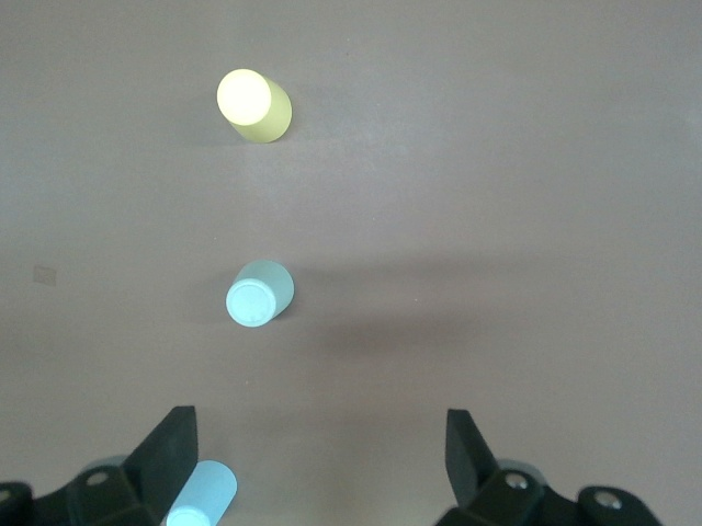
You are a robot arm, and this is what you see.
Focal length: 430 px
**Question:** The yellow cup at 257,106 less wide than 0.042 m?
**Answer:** No.

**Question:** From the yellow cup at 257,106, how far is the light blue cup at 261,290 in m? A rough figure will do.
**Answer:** 0.20

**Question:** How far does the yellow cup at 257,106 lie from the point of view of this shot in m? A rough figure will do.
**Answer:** 0.44

